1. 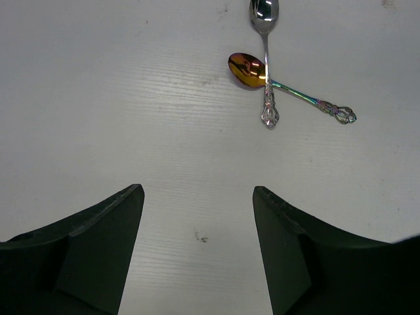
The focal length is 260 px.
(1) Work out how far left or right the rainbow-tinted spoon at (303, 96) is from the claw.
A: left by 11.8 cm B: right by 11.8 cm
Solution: B
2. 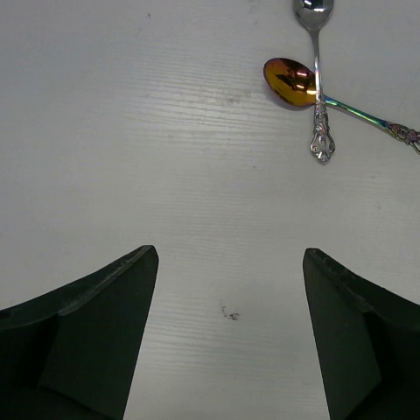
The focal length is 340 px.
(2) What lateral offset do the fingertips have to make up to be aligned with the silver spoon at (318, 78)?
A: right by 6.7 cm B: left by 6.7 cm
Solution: A
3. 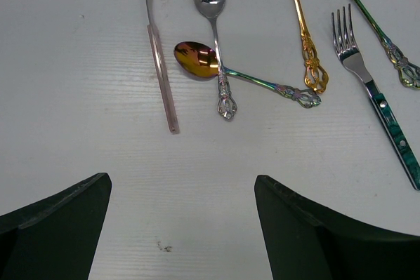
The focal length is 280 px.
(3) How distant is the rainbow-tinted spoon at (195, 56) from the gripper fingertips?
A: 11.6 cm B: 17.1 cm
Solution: B
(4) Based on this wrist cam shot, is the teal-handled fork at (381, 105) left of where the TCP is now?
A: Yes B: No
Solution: B
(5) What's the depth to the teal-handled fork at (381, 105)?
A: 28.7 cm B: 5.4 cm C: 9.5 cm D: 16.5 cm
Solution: A
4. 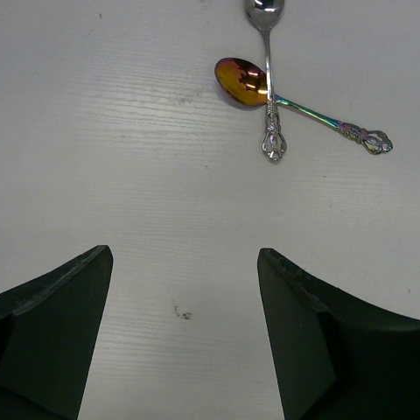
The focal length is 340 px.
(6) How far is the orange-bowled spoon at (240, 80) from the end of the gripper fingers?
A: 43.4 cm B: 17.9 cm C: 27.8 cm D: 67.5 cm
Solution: B
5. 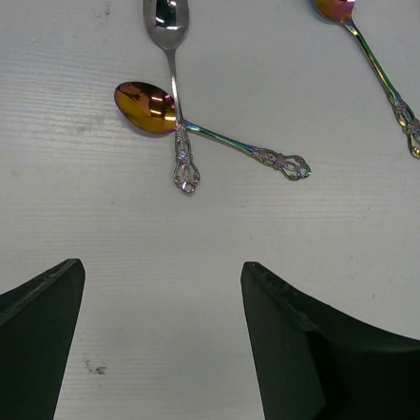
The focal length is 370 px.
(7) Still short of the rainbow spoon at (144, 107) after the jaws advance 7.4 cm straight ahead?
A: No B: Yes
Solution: B
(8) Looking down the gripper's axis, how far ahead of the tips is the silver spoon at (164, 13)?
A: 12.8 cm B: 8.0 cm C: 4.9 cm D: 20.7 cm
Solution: D
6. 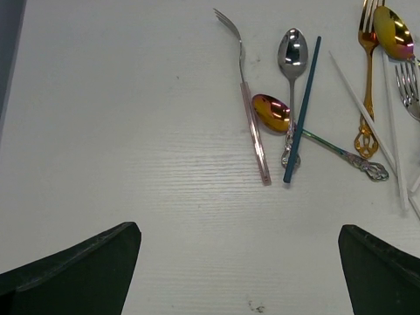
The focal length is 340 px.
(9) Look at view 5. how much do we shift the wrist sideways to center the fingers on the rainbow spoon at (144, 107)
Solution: Left by 1.8 cm.
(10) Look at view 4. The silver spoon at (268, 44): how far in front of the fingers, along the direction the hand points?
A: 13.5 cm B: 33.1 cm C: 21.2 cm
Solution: C
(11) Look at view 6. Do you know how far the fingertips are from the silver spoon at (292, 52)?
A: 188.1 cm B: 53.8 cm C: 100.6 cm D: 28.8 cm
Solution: D
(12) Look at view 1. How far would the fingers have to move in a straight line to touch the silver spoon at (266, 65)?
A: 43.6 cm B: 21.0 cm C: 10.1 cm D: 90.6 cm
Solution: B
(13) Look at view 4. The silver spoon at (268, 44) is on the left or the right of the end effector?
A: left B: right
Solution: B
